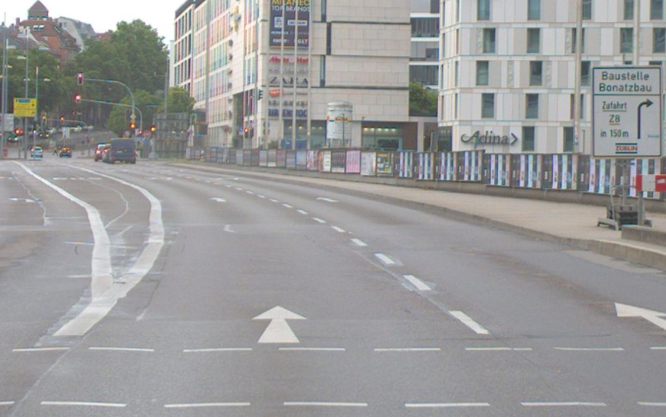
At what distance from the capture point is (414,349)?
1882 centimetres

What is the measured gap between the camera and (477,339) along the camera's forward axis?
19541 mm

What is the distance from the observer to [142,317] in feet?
73.9

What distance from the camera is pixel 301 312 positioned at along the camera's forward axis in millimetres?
23159

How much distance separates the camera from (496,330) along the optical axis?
20.7 m

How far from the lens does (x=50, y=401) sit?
1476 centimetres
